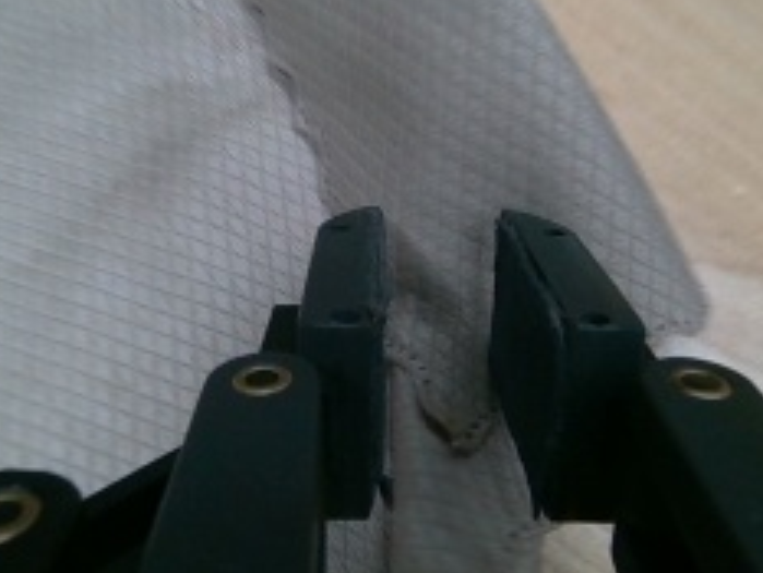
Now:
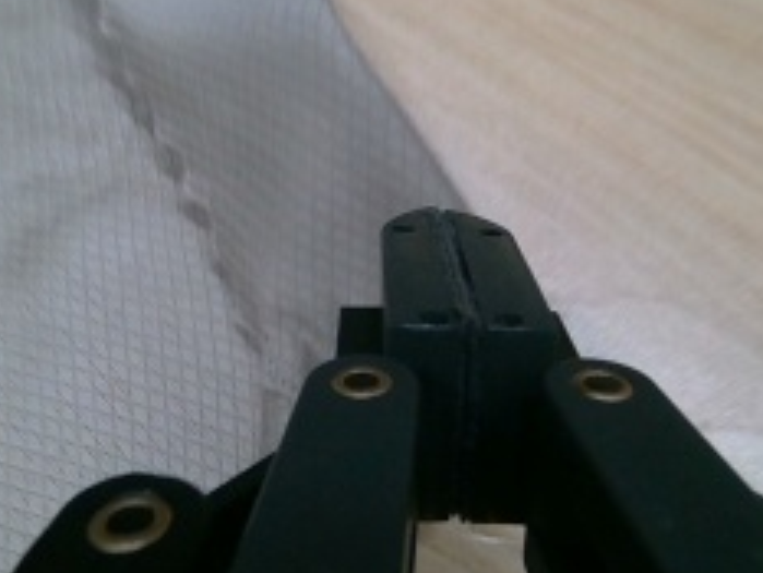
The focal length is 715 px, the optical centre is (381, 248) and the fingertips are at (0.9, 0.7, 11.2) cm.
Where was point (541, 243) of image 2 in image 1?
[728, 206]
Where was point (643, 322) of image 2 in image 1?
out of view
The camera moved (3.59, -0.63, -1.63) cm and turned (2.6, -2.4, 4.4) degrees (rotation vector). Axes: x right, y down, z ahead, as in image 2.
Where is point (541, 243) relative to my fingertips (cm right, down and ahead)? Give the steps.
In image 1: (728, 206)
Lens distortion: small
Corrected for the turn = (728, 206) rotated by (-2.6, 2.4, -4.4) degrees = (762, 210)
Shift in x = 762 - 541 = 221 px
Pixels from centre = 762 - 381 = 381 px
Depth = (focal length * move right - pixels from centre * move ahead) / shift = (715 * 3.59 - 381 * (-1.63)) / 221 = (2566.85 - (-621.03)) / 221 = 3187.88 / 221 = 14.4 cm
Right of the camera = (x - centre x) * depth / focal length = (541 - 381) * 14.4 / 715 = 3.2 cm
Down from the camera = (y - centre y) * depth / focal length = (243 - 248) * 14.4 / 715 = -0.1 cm
From the fingertips = (right, down, depth) - fingertips = (3.2, -0.1, 14.4) - (0.9, 0.7, 11.2) = (2.3, -0.8, 3.2) cm
If I closed now, would that point be between the fingertips? no
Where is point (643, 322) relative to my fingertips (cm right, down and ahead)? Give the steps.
In image 1: out of view, so can't triangulate
Estimated depth: about 13.6 cm
Right of the camera = (x - centre x) * depth / focal length = (643 - 381) * 13.6 / 715 = 5.0 cm
Down from the camera = (y - centre y) * depth / focal length = (322 - 248) * 13.6 / 715 = 1.4 cm
From the fingertips = (right, down, depth) - fingertips = (5.0, 1.4, 13.6) - (0.9, 0.7, 11.2) = (4.1, 0.7, 2.4) cm
If I closed now, would that point be between the fingertips? no
